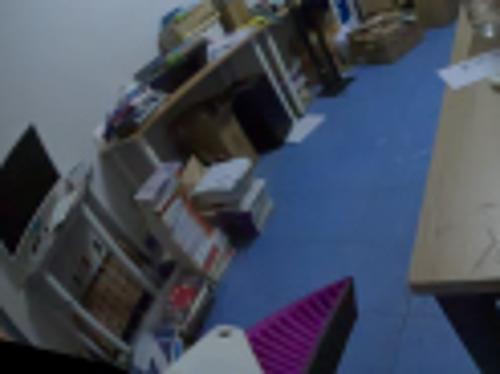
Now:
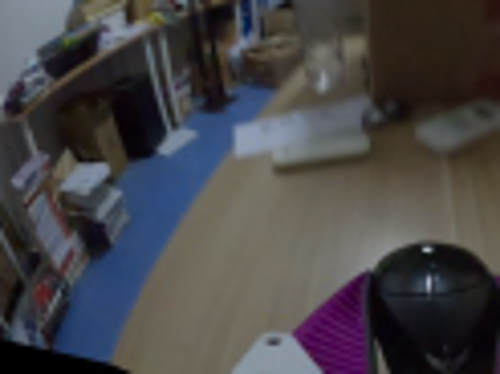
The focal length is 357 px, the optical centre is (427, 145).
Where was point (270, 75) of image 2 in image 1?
[381, 51]
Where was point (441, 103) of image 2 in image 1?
out of view
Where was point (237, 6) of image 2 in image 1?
out of view
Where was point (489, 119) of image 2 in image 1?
out of view
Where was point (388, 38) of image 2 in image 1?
out of view
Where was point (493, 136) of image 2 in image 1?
out of view
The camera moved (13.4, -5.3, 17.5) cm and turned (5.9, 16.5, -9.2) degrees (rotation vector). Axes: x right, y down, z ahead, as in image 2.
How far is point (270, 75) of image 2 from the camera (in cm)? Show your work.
Match in image 1: (381, 51)
Lens distortion: too large to triangulate
Depth by eye ≈ 247.2 cm
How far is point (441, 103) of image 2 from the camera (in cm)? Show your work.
Match in image 1: out of view, so can't triangulate
Depth by eye ≈ 55.6 cm
